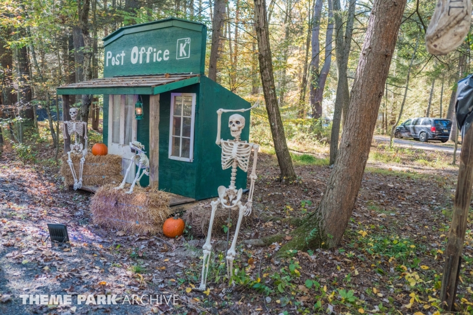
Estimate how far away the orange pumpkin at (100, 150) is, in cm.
818.8
